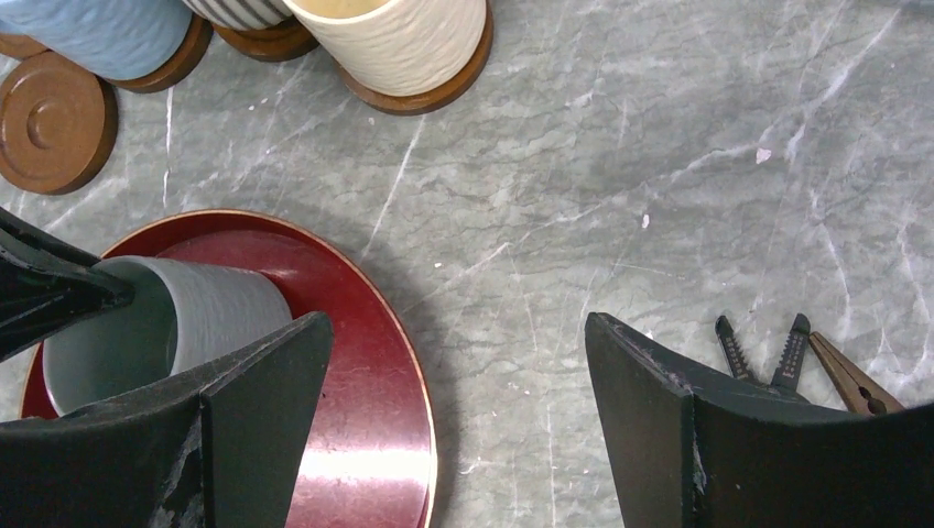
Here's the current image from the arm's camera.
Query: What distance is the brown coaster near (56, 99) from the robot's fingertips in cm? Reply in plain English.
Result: The gap between the jaw tips and the brown coaster near (56, 99) is about 40.8 centimetres.
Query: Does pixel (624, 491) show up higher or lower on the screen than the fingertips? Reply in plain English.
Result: In the picture, pixel (624, 491) appears lower than the fingertips.
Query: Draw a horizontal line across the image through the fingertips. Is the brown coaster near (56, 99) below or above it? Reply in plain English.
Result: The brown coaster near (56, 99) appears above the fingertips in the image.
